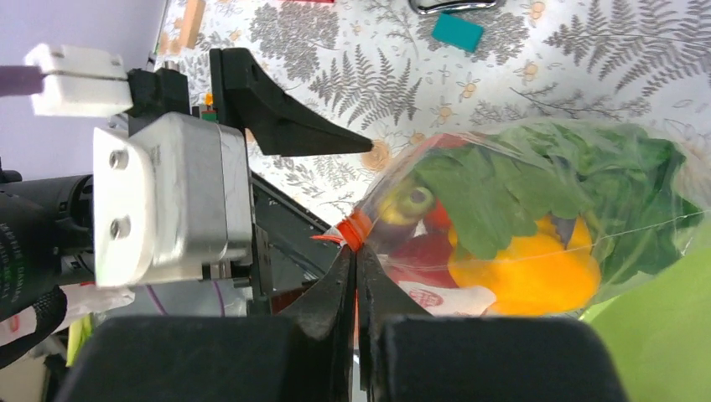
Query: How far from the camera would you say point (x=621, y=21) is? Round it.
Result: 33 cm.
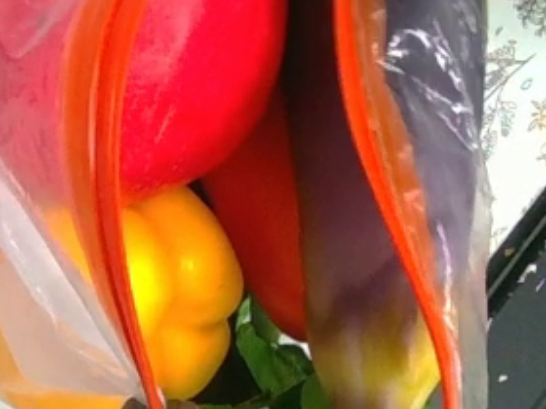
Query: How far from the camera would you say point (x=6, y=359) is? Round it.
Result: 15 cm.
